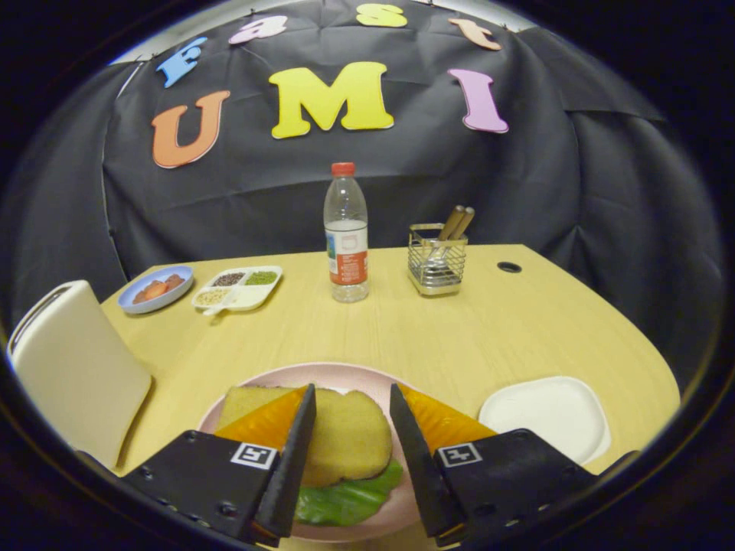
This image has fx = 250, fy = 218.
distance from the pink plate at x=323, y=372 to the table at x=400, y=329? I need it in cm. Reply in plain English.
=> The straight-line distance between the pink plate at x=323, y=372 and the table at x=400, y=329 is 13.4cm.
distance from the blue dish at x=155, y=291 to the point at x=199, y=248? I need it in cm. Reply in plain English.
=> The straight-line distance between the blue dish at x=155, y=291 and the point at x=199, y=248 is 35.8cm.
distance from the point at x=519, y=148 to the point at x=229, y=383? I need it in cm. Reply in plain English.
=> The straight-line distance between the point at x=519, y=148 and the point at x=229, y=383 is 102.1cm.
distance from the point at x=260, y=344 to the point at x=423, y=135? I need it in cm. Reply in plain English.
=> The straight-line distance between the point at x=260, y=344 and the point at x=423, y=135 is 73.7cm.
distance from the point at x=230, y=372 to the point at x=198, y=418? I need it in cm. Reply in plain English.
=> The straight-line distance between the point at x=230, y=372 and the point at x=198, y=418 is 8.4cm.
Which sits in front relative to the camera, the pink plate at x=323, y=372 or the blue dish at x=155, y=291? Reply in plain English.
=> Checking the pink plate at x=323, y=372 against the blue dish at x=155, y=291, the one with less depth is the pink plate.
